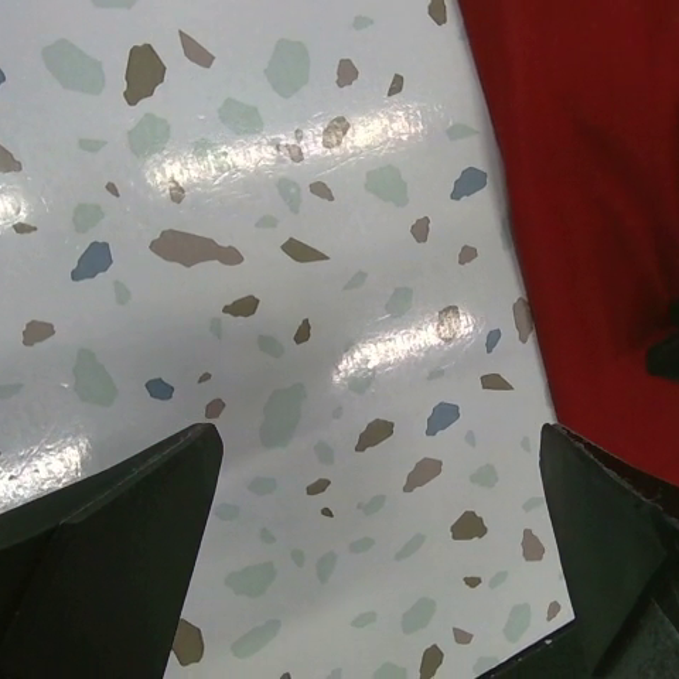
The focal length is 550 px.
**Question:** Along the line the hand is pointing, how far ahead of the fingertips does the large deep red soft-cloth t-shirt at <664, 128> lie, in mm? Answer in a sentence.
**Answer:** The gripper's remaining advance to be level with the large deep red soft-cloth t-shirt at <664, 128> is 175 mm.

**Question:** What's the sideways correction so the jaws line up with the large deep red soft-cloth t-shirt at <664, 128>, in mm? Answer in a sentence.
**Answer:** Seen from the wrist camera, the large deep red soft-cloth t-shirt at <664, 128> is offset from the fingertips by 134 mm right.

